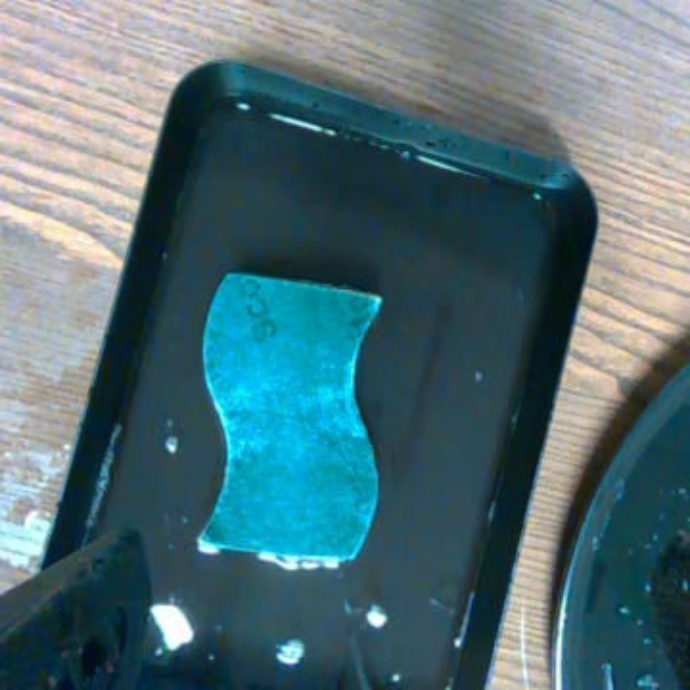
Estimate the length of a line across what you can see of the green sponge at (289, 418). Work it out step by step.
Physical size: about 11.9 cm
Opposite edges: (287, 555), (293, 281)
Apparent size = sqrt((293 - 287)^2 + (555 - 281)^2) = 274 px
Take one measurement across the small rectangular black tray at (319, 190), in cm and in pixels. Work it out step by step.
Physical size: about 19.5 cm
Opposite edges: (103, 348), (536, 467)
Apparent size = sqrt((536 - 103)^2 + (467 - 348)^2) = 449 px
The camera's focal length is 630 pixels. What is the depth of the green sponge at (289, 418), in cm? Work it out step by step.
Depth = focal length * physical size / apparent size = 630 * 11.9 / 274 = 27.4 cm
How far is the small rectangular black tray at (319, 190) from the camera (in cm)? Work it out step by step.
Depth = focal length * physical size / apparent size = 630 * 19.5 / 449 = 27.4 cm
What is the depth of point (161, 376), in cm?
28.0
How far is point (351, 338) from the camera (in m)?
0.285
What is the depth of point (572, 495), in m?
0.312
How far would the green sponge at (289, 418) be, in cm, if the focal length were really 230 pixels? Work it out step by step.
Depth = focal length * physical size / apparent size = 230 * 11.9 / 274 = 10.0 cm
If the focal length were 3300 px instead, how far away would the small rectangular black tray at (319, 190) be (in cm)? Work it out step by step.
Depth = focal length * physical size / apparent size = 3300 * 19.5 / 449 = 143.3 cm
